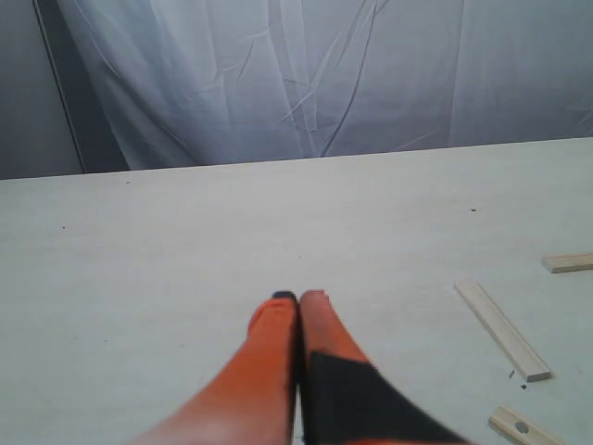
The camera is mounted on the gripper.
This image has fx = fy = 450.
The plain stick @ [502, 329] is positioned to the gripper's right.
To be level with the plain stick @ [502, 329], the gripper must still advance 0.209 m.
